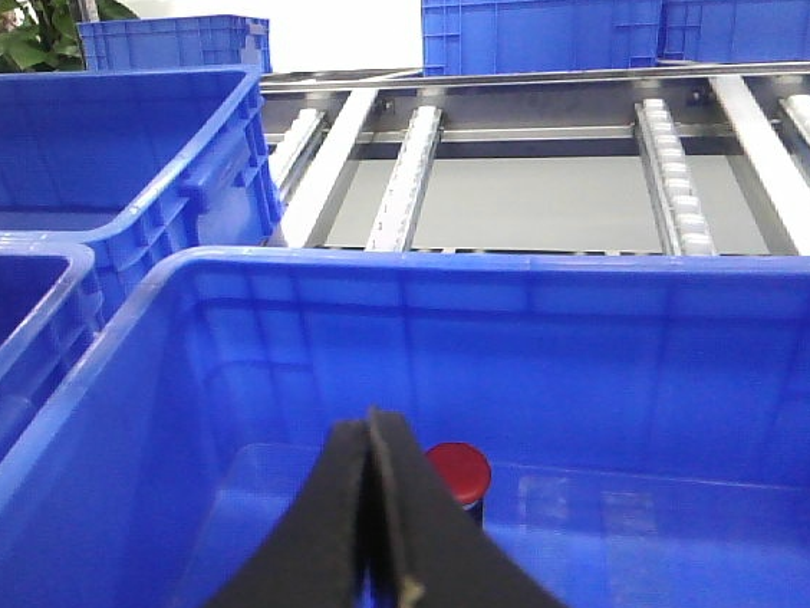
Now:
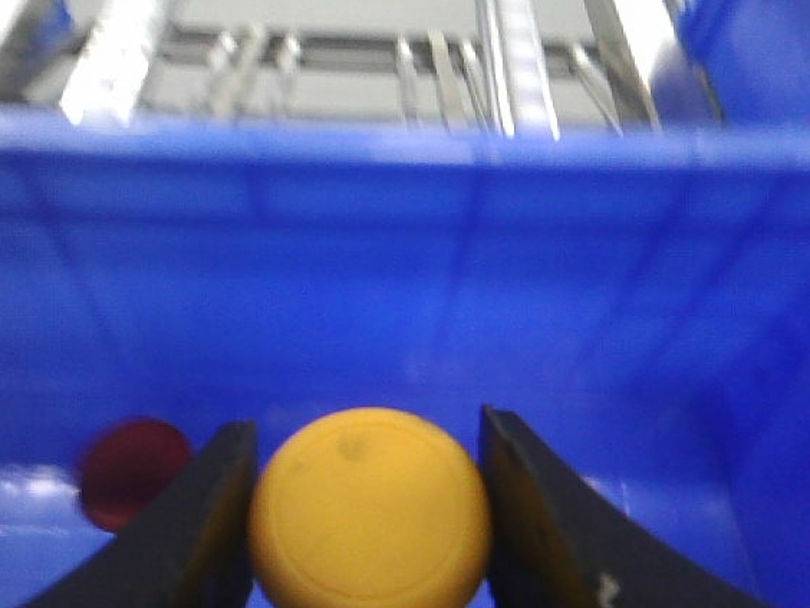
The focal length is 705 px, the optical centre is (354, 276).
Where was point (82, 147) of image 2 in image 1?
[435, 267]
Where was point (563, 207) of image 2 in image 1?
[731, 306]
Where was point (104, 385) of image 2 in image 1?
hidden
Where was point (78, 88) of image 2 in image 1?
hidden
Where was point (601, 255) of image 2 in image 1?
[764, 343]
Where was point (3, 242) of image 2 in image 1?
[373, 328]
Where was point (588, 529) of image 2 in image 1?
on the gripper
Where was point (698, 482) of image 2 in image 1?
out of view
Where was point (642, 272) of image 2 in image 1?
[798, 358]
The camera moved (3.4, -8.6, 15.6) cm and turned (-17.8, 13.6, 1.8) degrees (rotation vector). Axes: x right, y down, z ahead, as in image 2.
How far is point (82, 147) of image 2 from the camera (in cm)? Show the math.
Same point in image 1: (435, 267)
Lens distortion: small
Corrected for the turn = (435, 267) rotated by (17.8, -13.6, -1.8) degrees = (261, 38)
Shift in x = 261 - 82 = 179 px
Pixels from centre = 261 - 354 = -93 px
Depth = (focal length * move right - pixels from centre * move ahead) / shift = (705 * 3.4 - (-93) * 15.6) / 179 = (2397 - (-1450.8)) / 179 = 3847.8 / 179 = 21.5 cm
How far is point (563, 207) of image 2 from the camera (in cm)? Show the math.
Same point in image 1: (731, 306)
Lens distortion: small
Corrected for the turn = (731, 306) rotated by (17.8, -13.6, -1.8) degrees = (543, 80)
Shift in y = 80 - 207 = -127 px
Pixels from centre = 80 - 276 = -196 px
Depth = (focal length * move down - pixels from centre * move ahead) / shift = (705 * (-8.6) - (-196) * 15.6) / (-127) = (-6063 - (-3057.6)) / (-127) = -3005.4 / (-127) = 23.7 cm
